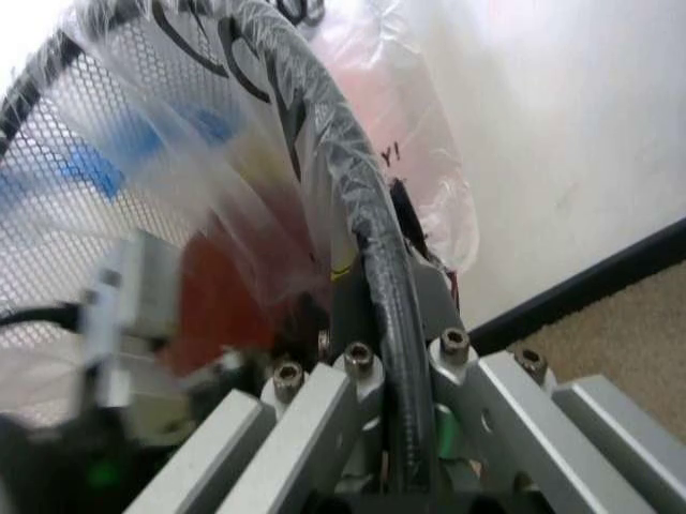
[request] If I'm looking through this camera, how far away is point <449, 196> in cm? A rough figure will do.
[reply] 35 centimetres from the camera.
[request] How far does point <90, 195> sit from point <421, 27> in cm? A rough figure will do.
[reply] ~32 centimetres
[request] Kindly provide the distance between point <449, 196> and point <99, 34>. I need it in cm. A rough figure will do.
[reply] Best guess: 30 centimetres.
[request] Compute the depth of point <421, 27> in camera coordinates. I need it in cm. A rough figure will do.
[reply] I'd say 35 centimetres.
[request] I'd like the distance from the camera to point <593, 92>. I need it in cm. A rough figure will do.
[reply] Roughly 39 centimetres from the viewpoint.
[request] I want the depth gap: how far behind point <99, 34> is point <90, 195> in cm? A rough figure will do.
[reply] Something like 4 centimetres.
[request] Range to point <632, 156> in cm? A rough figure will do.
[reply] It's roughly 43 centimetres from the lens.
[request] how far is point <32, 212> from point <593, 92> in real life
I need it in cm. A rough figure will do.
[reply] Around 51 centimetres.
